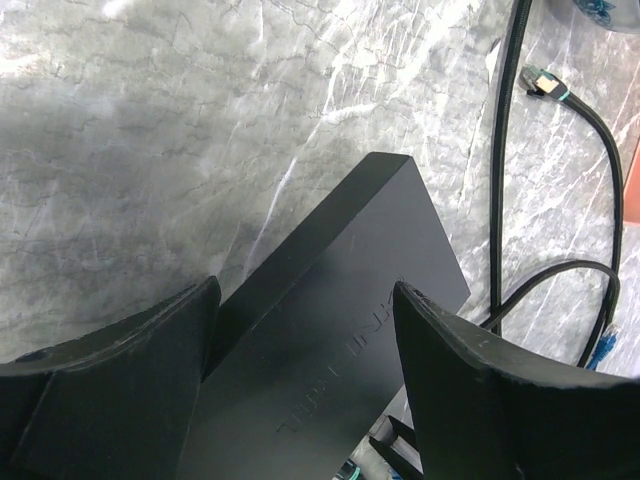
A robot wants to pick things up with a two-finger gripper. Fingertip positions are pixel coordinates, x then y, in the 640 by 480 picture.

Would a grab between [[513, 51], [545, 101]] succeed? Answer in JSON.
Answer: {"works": false, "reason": "finger_hits_object"}

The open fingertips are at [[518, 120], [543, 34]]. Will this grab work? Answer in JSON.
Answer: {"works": true}

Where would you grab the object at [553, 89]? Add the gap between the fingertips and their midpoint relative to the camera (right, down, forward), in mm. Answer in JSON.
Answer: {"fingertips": [[530, 112], [547, 57]], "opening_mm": 35, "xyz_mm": [141, -101, 248]}

